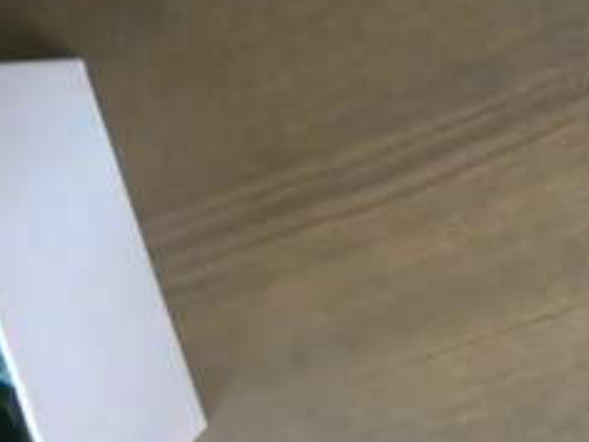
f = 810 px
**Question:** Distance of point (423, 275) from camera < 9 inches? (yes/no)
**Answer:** No.

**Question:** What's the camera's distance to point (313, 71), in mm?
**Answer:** 355 millimetres from the camera.

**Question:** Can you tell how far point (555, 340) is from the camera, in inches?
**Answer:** It's 13.6 inches away.

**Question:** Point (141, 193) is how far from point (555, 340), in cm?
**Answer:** My estimate is 20.2 centimetres.

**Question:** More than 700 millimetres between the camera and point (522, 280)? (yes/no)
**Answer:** No.

